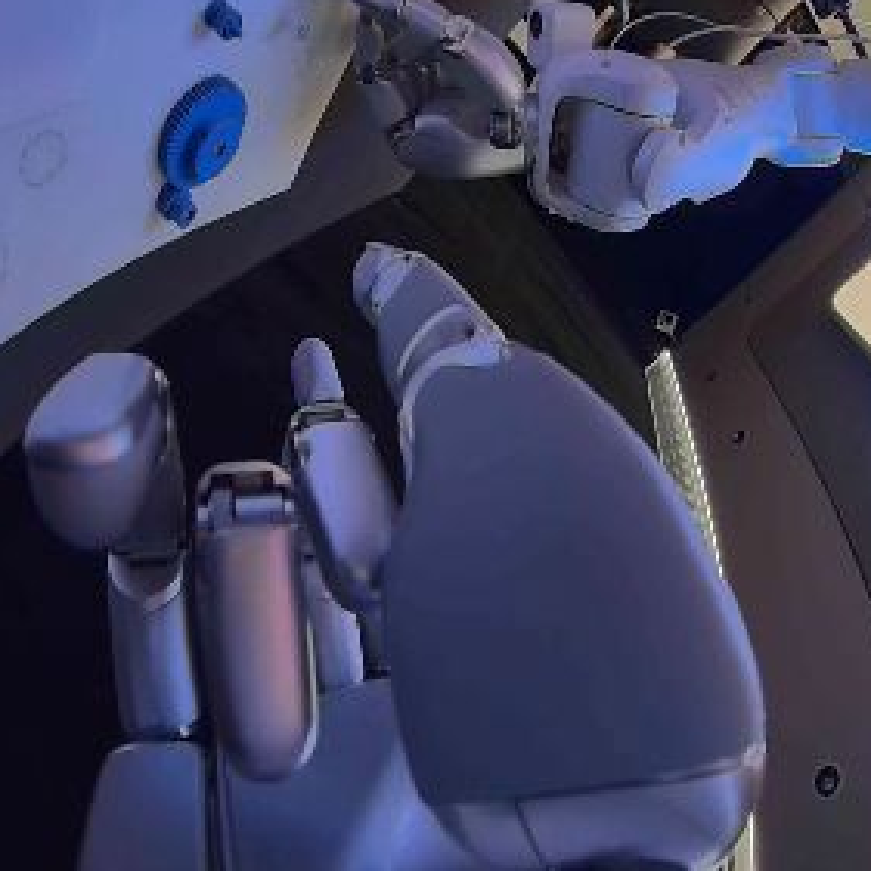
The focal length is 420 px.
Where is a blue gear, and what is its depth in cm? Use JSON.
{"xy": [199, 137], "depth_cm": 20.0}
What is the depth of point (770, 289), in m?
2.132
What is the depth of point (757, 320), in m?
2.122
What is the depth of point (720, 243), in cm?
242.4
